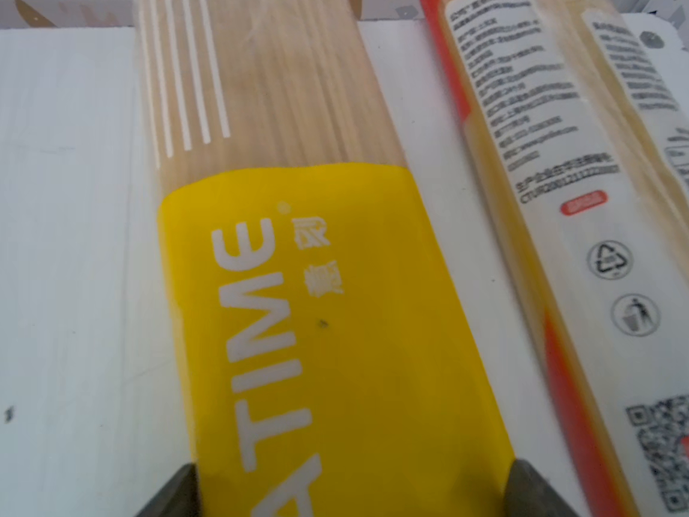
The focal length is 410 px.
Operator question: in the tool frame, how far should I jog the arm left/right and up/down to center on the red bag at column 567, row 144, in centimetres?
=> right by 6.8, then up by 5.9
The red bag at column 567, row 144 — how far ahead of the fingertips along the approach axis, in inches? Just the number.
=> 2.8
